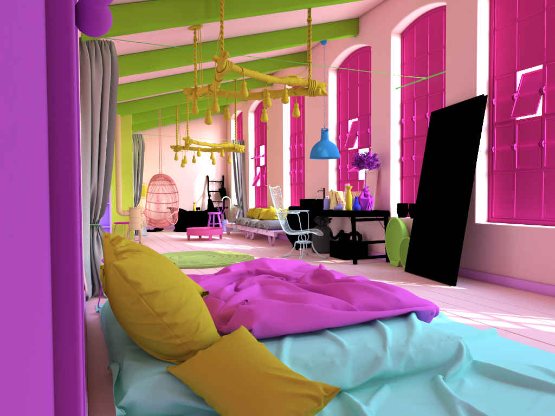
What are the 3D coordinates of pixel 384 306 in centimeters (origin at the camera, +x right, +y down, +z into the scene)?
(71, 62, 317)

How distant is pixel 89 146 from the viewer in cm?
512

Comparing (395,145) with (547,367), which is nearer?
(547,367)

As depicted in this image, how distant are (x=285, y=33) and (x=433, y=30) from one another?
7.61 ft

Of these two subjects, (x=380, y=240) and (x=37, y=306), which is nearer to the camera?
(x=37, y=306)

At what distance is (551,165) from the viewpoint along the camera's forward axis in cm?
519

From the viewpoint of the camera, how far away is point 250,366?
84.6 inches

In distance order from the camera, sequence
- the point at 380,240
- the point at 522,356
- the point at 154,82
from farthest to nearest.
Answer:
1. the point at 154,82
2. the point at 380,240
3. the point at 522,356

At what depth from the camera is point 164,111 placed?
1308 cm

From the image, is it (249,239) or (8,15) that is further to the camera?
(249,239)

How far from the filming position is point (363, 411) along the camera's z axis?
7.13 feet

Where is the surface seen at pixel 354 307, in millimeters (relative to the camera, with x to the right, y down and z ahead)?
(488, 597, 3039)

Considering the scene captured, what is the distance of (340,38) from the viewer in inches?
328

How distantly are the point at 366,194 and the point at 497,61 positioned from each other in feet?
8.71

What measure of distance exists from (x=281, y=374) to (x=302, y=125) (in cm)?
936

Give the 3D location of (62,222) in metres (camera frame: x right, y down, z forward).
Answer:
(-0.19, 0.01, 0.43)

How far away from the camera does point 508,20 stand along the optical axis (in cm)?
568

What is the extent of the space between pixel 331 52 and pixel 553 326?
269 inches

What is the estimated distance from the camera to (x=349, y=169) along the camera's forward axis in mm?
9110

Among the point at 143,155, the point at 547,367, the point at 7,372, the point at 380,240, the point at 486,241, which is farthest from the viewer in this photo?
the point at 143,155

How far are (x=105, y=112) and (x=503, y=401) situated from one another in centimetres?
454

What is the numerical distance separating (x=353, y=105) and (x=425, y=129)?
7.04 feet

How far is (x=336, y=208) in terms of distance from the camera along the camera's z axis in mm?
8034
